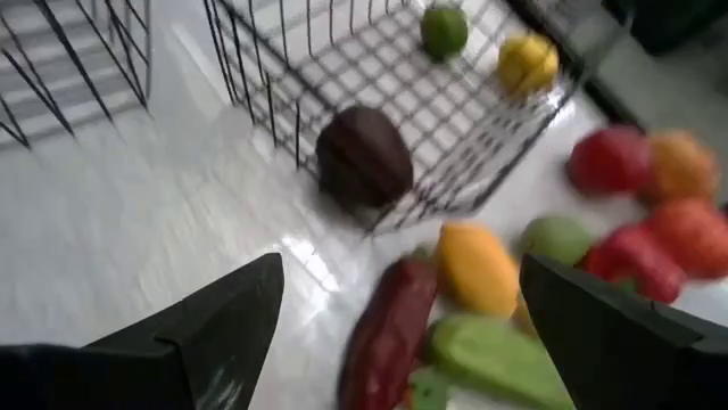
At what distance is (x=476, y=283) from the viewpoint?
26.7 cm

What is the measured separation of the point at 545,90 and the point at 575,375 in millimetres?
389

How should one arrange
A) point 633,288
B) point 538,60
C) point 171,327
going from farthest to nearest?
1. point 538,60
2. point 633,288
3. point 171,327

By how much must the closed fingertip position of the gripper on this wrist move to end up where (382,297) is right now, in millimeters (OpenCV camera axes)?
(1, 45, 151)

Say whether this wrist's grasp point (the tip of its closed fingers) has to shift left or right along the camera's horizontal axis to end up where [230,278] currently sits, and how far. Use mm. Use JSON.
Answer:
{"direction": "left", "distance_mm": 42}

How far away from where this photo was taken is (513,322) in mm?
285

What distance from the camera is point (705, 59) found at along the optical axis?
244.8cm

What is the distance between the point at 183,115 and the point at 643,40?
300.1 cm

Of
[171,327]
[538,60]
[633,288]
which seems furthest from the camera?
[538,60]

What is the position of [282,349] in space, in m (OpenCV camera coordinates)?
(-0.057, 0.096, 0.251)

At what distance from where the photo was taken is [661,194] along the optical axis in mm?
390

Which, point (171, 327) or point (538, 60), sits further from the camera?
point (538, 60)

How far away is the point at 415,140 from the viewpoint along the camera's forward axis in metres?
0.351

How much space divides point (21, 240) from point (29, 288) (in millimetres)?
33

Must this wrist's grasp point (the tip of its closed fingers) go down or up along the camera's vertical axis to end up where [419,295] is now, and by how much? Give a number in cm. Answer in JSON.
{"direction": "down", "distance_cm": 4.2}

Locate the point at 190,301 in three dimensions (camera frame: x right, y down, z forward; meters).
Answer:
(-0.035, 0.019, 0.074)

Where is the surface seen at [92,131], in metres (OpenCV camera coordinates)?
(-0.203, -0.056, 0.273)

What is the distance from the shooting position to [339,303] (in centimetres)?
27.3

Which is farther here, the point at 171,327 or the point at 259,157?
the point at 259,157

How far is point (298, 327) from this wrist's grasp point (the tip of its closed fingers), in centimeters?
17.4

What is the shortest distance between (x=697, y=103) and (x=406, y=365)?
9.436 feet

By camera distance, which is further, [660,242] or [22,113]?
[660,242]

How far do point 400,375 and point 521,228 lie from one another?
188 millimetres

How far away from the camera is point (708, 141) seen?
6.808 feet

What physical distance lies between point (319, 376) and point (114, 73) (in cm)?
28.3

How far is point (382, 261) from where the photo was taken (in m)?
0.295

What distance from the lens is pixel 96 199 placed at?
255 millimetres
